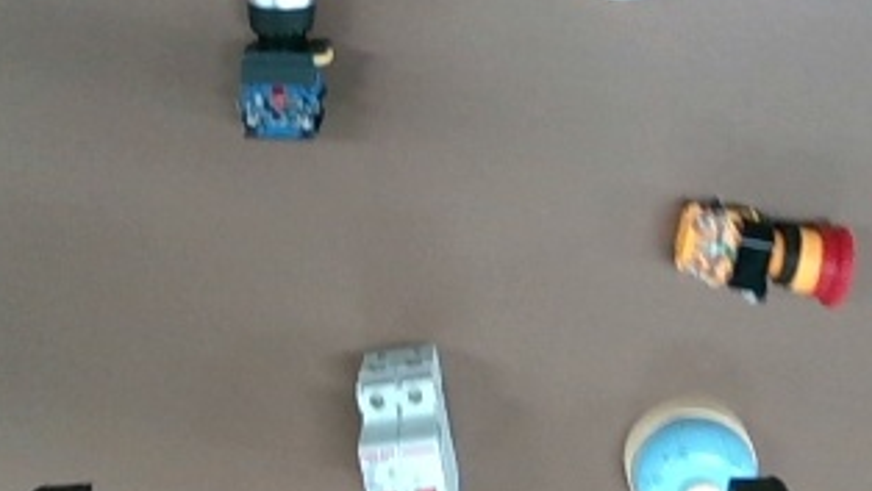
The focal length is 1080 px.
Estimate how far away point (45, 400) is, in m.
0.535
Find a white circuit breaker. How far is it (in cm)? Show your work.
Pixel: (404, 445)
Edge pixels: (360, 450), (451, 435)
Size in the image = √((451 - 360)² + (450 - 435)²) = 92 px
True size ≈ 4.1 cm
Depth = focal length × true size / size in the image = 1080 × 4.1 / 92 = 48.1 cm
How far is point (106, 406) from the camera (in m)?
0.536
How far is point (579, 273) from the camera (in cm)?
51.8
